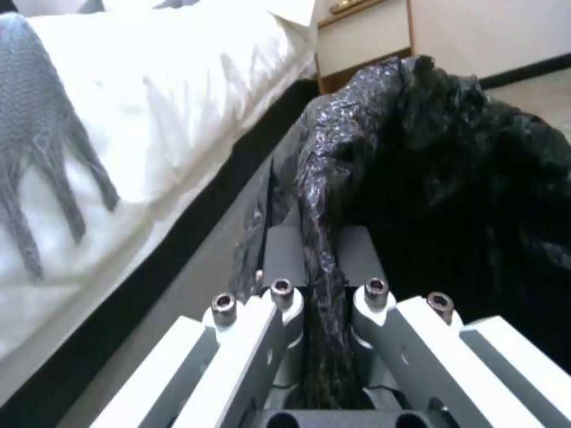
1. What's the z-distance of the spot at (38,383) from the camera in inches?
13.6 inches
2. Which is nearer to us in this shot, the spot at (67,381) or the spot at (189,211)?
the spot at (67,381)
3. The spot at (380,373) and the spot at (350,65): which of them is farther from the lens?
the spot at (350,65)
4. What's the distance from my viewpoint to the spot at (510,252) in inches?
7.7 inches
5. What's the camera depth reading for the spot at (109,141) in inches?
15.4 inches
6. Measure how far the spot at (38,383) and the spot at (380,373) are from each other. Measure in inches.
16.8 inches
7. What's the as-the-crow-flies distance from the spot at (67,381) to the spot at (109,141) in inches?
9.6 inches
